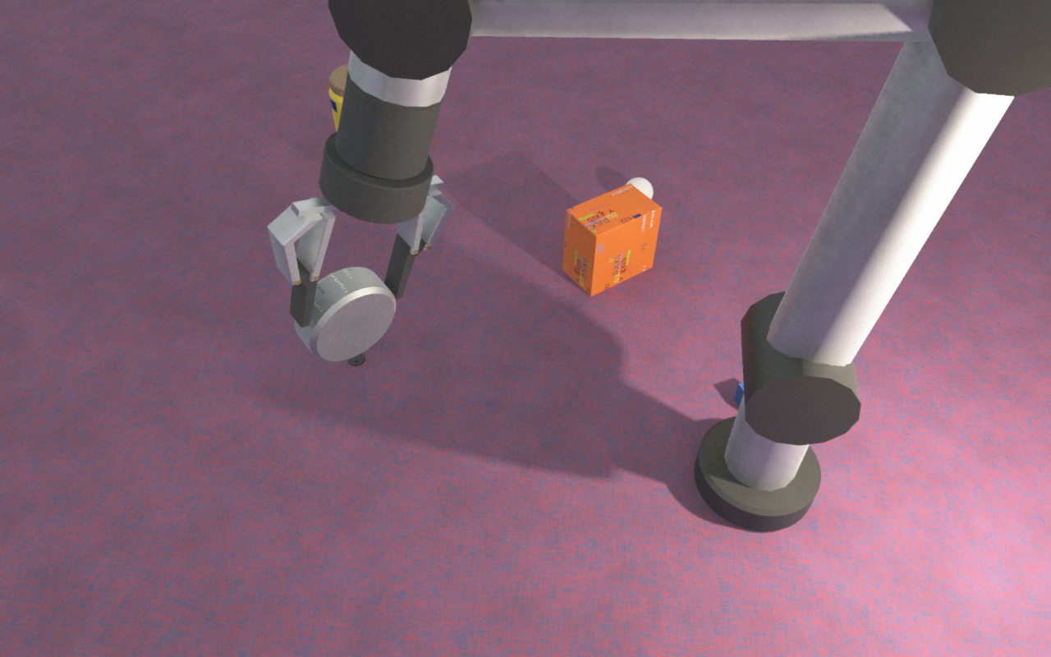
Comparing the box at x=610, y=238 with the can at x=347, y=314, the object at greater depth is the box.
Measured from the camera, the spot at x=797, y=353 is 60 cm away.
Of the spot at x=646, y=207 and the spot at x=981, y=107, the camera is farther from the spot at x=646, y=207.
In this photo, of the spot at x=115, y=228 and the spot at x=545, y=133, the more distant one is the spot at x=545, y=133.
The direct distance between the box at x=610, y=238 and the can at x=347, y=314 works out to 36 cm.
